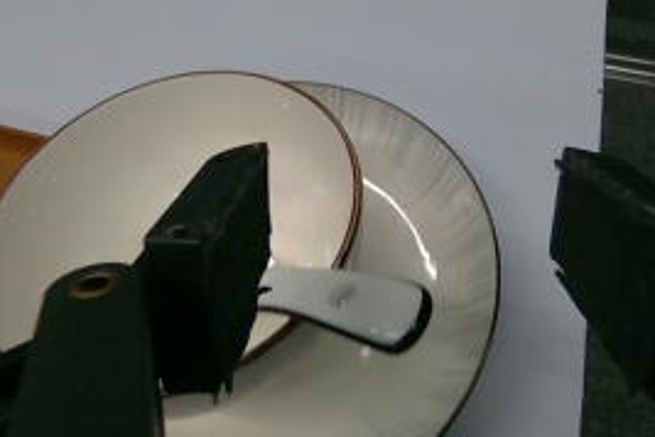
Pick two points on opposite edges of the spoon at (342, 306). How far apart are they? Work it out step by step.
Physical span: about 1.4 cm
Edges: (335, 330), (355, 271)
Span in pixels = sqrt((355 - 335)^2 + (330 - 271)^2) = 62 px
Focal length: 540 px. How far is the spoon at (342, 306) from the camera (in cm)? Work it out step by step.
Depth = focal length * physical span / span in pixels = 540 * 1.4 / 62 = 12.2 cm
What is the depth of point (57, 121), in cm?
29.3
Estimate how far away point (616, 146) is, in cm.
117.2
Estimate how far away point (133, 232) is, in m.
0.192
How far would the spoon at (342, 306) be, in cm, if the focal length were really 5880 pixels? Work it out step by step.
Depth = focal length * physical span / span in pixels = 5880 * 1.4 / 62 = 132.8 cm
